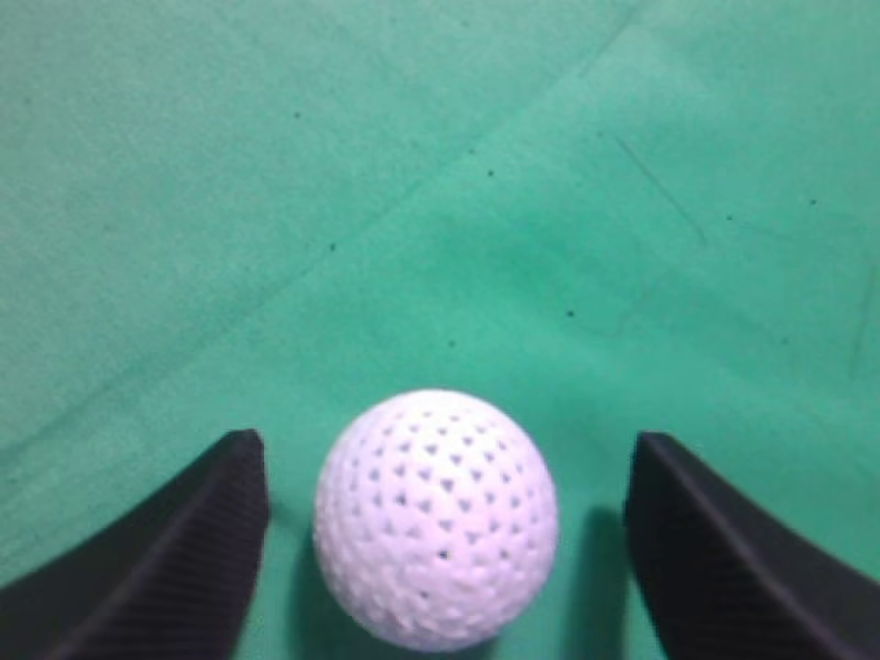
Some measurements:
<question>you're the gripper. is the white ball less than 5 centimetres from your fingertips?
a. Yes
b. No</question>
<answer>a</answer>
